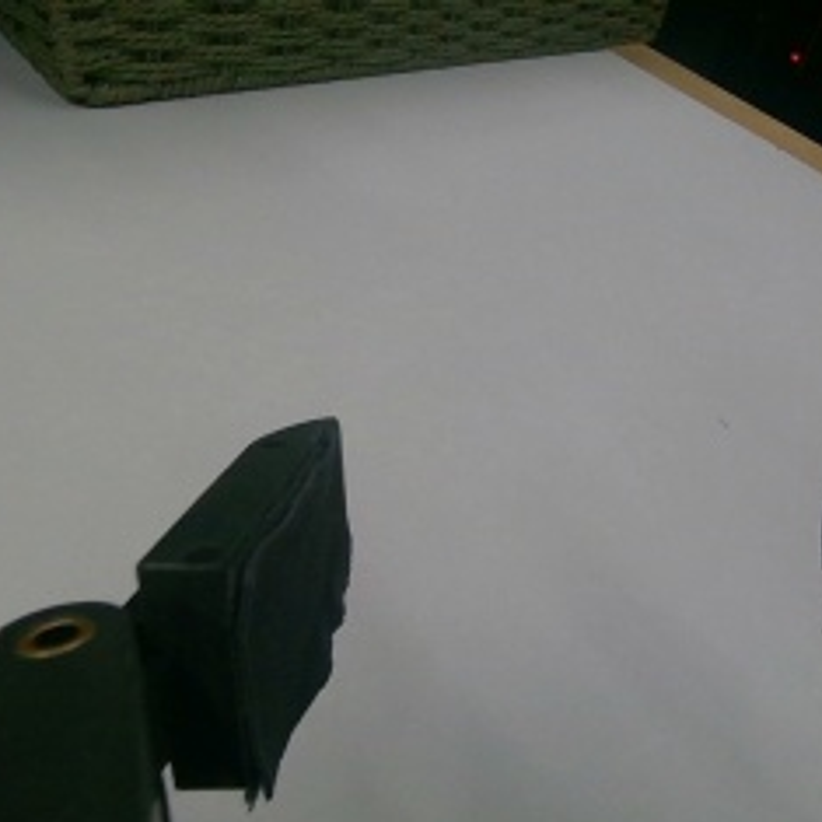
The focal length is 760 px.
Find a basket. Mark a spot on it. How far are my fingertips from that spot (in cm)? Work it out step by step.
Where the fingertips would meet: pixel (583, 477), depth ≈ 11.2 cm
Basket: pixel (120, 50), depth ≈ 29.0 cm
Ahead = object depth − fingertip depth = 29.0 − 11.2 = 17.8 cm
Right of the fingertips ≈ -16.3 cm
Down from the fingertips ≈ -15.1 cm
Total distance = √(ahead² + right² + down²) = √(17.8² + (-16.3)² + (-15.1)²) = 28.5 cm
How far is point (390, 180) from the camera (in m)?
0.308
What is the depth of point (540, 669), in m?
0.173
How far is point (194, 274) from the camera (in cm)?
24.0
